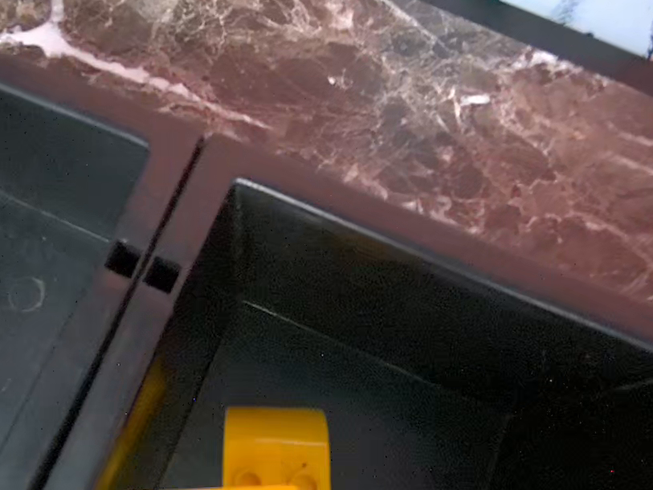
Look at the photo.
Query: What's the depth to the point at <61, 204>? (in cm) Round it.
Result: 18cm.
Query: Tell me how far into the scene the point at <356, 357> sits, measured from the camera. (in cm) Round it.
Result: 19cm.
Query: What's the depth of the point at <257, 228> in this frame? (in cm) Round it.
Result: 14cm.
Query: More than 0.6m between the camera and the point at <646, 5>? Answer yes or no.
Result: No.
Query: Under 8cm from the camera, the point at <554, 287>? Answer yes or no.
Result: No.
